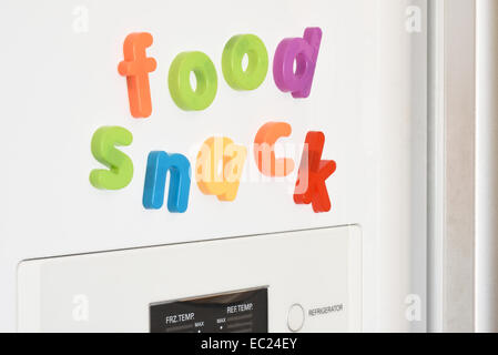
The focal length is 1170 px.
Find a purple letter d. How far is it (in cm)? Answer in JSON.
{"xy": [302, 61], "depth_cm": 67.0}
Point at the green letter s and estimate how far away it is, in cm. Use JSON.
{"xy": [111, 159], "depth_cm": 58.7}
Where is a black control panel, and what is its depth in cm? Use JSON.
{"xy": [213, 314], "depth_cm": 63.9}
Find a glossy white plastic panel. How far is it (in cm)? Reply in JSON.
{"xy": [195, 276], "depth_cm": 63.3}
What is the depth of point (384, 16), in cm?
70.9
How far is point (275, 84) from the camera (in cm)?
66.4
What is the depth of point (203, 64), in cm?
62.1
